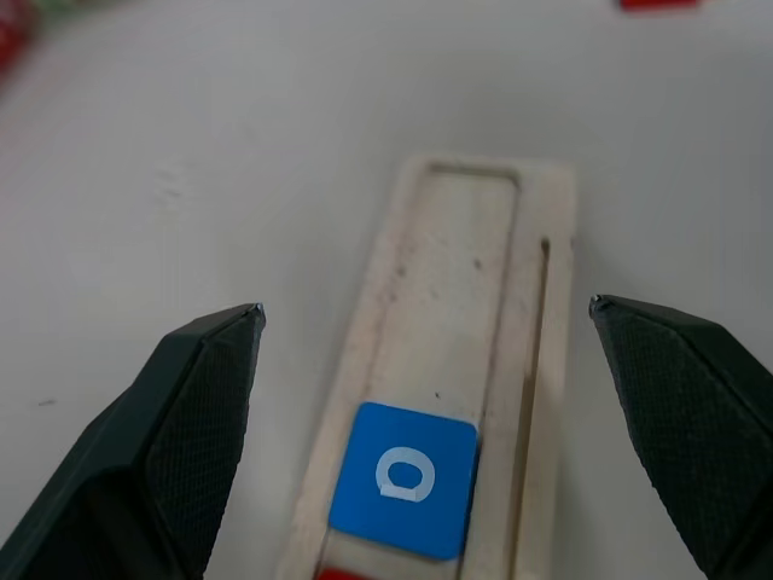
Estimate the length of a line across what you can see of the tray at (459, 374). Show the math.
Physical span ~ 6.1 cm
Endpoints: (339, 364), (564, 384)
Span in pixels = sqrt((564 - 339)**2 + (384 - 364)**2) = 226 px
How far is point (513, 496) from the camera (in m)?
0.111
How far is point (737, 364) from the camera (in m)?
0.066
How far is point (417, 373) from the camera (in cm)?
13.2
